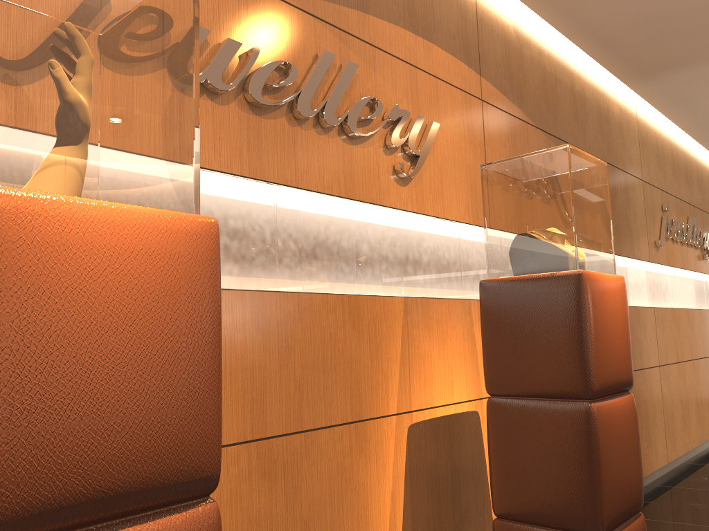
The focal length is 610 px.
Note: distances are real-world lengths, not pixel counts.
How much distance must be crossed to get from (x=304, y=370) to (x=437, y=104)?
162 cm

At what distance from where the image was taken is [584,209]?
2.45 meters

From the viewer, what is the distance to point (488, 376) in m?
2.55

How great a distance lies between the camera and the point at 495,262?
2593 mm

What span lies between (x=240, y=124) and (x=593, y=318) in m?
1.49

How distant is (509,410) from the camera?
247 cm

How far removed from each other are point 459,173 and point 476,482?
5.19 ft

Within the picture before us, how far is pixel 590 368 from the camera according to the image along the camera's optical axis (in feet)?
7.46

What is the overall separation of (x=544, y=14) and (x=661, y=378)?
3.31 meters

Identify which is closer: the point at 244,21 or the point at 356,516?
the point at 244,21

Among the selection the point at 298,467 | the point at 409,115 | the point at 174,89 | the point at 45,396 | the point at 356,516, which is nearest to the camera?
the point at 45,396

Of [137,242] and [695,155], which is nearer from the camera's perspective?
[137,242]

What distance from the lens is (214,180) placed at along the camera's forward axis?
2.09 metres

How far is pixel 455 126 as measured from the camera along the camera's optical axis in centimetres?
327

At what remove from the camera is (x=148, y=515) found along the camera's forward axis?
964mm

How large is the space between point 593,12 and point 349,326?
9.37 feet

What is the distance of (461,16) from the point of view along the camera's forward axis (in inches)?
135

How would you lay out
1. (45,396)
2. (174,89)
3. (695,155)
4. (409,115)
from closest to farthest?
(45,396)
(174,89)
(409,115)
(695,155)

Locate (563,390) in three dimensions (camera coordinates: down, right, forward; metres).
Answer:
(0.47, 0.79, 2.33)

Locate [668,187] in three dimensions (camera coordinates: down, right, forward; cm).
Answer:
(-78, 315, 615)

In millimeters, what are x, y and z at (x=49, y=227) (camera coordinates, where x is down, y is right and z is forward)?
(-55, -433, 872)

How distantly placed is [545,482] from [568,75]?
127 inches

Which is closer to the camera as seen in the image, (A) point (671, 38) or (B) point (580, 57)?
(A) point (671, 38)
